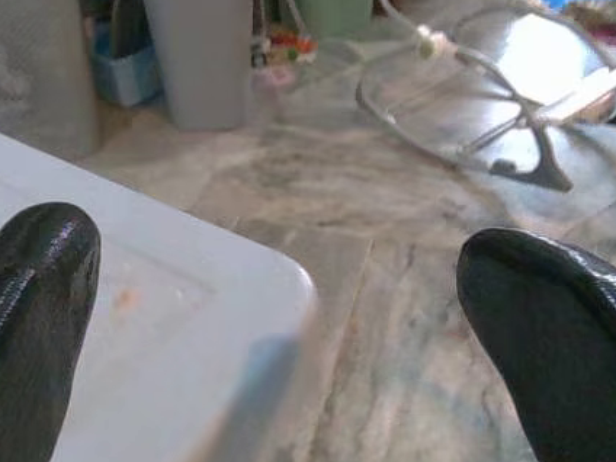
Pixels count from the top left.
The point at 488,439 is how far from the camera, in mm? 897 mm
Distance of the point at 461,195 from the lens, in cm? 132.7 cm
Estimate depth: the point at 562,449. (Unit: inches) 3.2 in
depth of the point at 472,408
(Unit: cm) 93.3 cm
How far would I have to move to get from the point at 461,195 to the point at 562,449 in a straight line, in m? 1.284 m
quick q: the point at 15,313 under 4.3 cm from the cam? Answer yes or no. no
